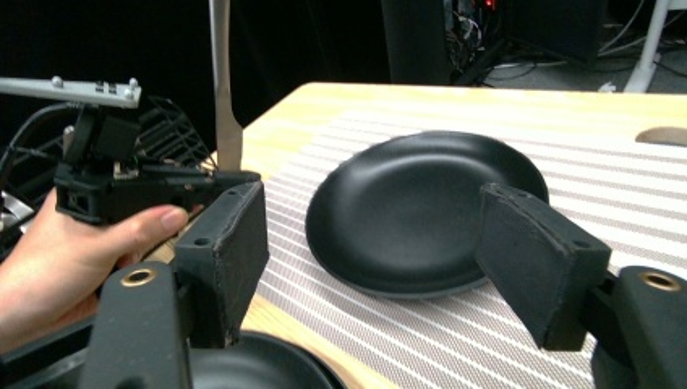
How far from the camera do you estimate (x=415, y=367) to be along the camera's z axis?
236mm

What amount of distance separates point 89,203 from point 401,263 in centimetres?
22.5

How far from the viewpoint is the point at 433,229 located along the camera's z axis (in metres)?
0.309

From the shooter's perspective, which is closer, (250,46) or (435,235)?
(435,235)

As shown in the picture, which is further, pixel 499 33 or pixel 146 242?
pixel 499 33

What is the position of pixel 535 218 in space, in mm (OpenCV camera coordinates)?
(44, 5, 80)

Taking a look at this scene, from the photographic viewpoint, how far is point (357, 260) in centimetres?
30.4

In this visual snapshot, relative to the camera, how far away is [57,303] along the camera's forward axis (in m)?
0.226

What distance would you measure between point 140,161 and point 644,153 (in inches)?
17.06

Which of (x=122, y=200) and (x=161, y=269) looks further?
(x=122, y=200)

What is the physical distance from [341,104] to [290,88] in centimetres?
99.5

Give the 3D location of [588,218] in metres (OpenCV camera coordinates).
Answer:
(0.198, 0.019, 0.281)

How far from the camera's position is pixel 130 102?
0.706ft

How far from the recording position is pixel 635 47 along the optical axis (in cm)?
158.6

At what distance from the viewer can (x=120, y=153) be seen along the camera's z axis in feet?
0.752

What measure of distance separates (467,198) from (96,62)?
108.7cm

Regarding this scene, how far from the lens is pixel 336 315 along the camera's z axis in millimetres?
284
